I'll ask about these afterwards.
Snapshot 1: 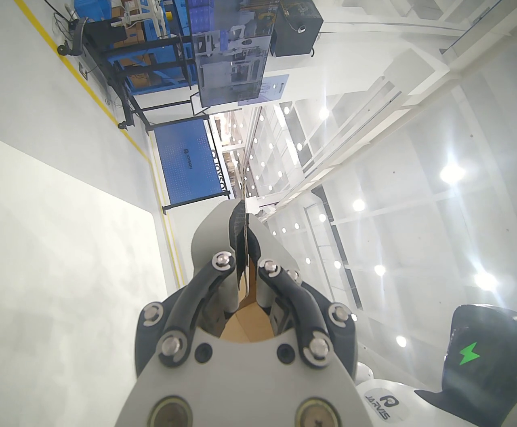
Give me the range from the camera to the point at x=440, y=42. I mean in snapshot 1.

3.37m

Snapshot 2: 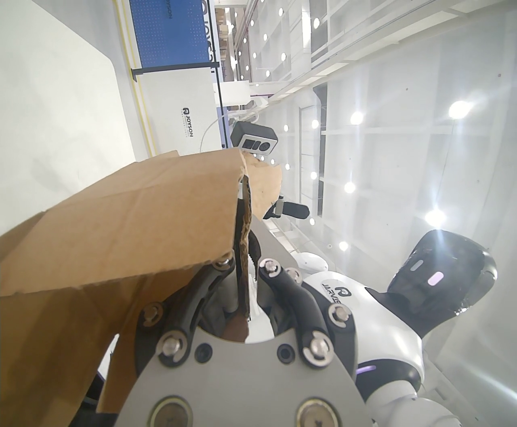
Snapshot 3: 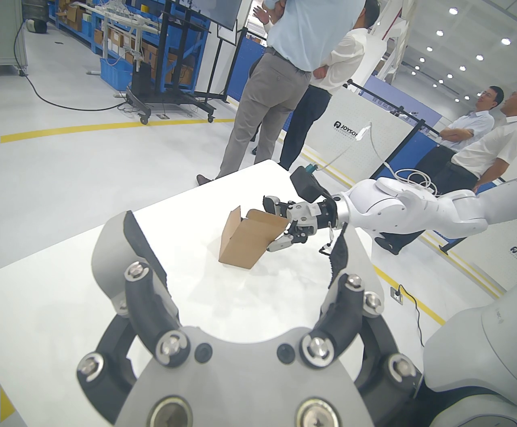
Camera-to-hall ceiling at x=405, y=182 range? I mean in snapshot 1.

3.88m

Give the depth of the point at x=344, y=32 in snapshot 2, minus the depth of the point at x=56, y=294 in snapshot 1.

3.35m

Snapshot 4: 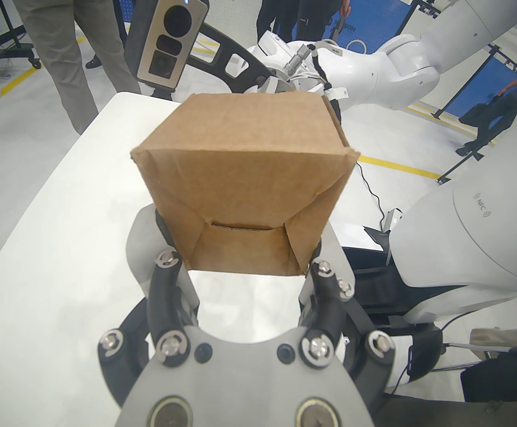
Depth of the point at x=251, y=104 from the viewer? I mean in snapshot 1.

3.52m

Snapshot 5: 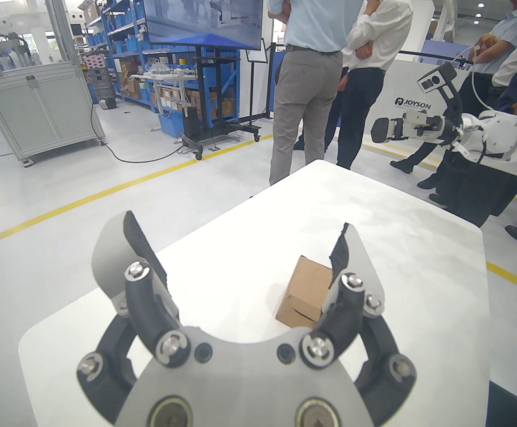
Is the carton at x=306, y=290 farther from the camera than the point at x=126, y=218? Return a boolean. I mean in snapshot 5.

true

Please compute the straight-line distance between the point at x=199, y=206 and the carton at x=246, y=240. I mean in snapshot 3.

0.20m

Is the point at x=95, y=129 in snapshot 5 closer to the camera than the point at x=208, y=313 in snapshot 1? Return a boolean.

false

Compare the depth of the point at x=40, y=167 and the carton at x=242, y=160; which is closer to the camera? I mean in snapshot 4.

the carton at x=242, y=160

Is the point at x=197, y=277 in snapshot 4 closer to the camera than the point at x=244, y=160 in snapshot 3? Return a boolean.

true

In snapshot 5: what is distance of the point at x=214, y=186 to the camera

1.76m

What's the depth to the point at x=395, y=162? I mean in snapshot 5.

2.26m

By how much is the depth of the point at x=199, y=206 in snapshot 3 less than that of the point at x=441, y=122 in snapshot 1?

2.80m

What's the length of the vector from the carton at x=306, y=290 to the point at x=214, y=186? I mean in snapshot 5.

1.58m

